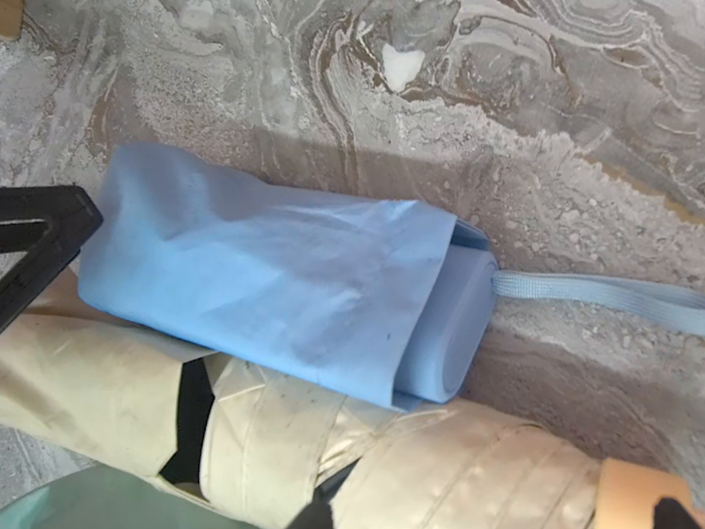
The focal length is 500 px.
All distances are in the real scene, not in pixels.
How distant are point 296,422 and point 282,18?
176mm

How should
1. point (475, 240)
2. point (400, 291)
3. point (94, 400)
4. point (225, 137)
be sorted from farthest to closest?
point (225, 137), point (94, 400), point (475, 240), point (400, 291)

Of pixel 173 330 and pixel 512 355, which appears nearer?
pixel 512 355

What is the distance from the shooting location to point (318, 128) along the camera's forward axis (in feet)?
0.77

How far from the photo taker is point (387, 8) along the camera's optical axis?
215 millimetres

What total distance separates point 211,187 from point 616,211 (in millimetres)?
150

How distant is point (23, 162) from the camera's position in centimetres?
36.6

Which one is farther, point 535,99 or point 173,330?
point 173,330

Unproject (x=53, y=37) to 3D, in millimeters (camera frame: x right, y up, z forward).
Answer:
(-174, 130, 356)

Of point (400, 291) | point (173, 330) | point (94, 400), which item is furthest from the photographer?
point (94, 400)

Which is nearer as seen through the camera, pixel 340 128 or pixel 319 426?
pixel 319 426

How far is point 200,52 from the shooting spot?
0.922ft

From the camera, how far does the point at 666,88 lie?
0.481ft

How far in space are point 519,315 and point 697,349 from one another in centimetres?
6.1

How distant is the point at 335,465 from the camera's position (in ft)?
0.53

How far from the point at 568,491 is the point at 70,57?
0.35 m

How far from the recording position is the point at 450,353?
14.8 centimetres

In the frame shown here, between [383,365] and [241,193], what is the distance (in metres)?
0.09

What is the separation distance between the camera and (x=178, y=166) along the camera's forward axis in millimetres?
219

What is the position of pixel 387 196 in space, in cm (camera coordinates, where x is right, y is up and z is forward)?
(1.6, 2.7, 21.0)

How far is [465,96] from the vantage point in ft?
0.63

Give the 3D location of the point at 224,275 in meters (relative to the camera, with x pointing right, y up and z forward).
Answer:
(-0.039, -0.003, 0.179)

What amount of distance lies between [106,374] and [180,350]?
3.5 centimetres
